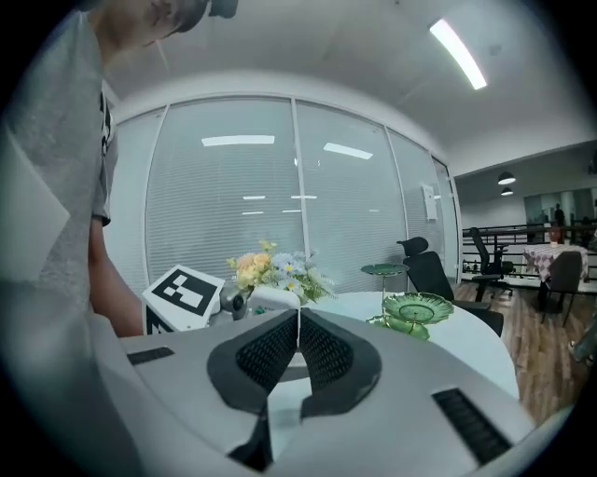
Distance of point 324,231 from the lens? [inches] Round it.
I'd estimate 39 inches.
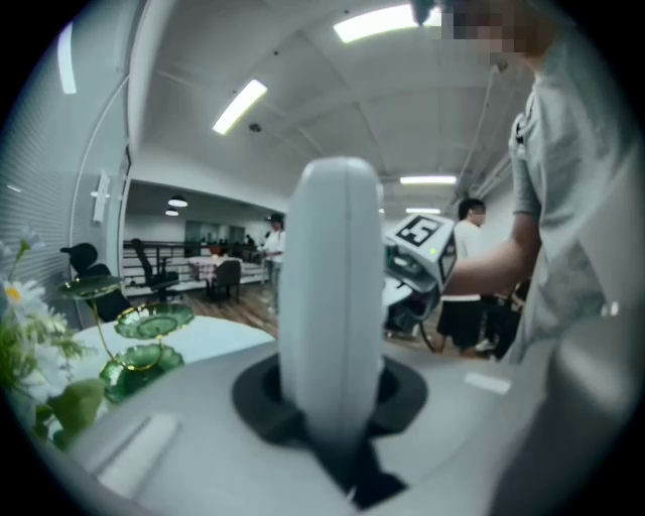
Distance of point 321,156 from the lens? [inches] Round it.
I'd estimate 152 inches.
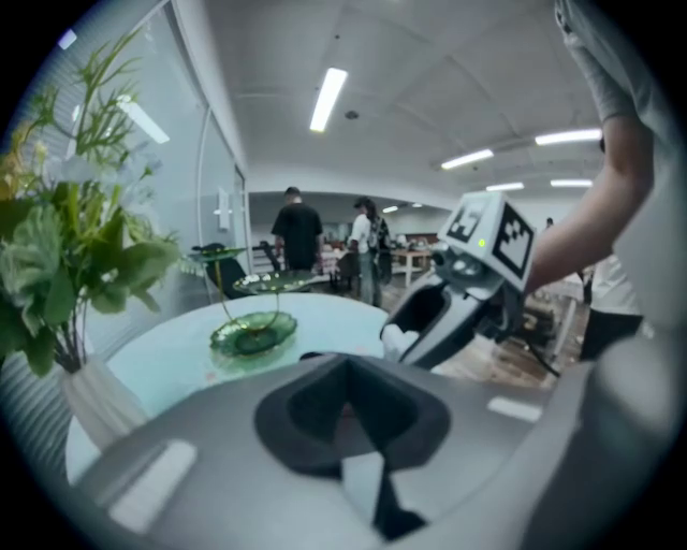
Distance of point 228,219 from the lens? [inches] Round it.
I'd estimate 70 inches.
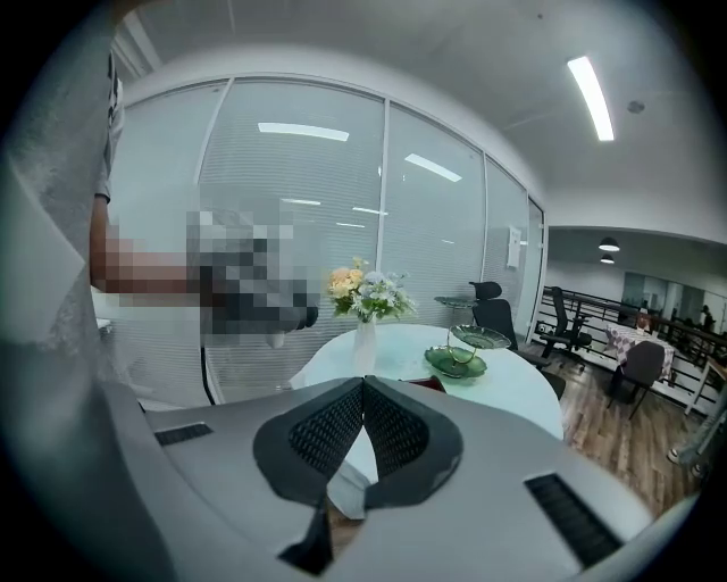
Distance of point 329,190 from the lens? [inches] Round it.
I'd estimate 36 inches.
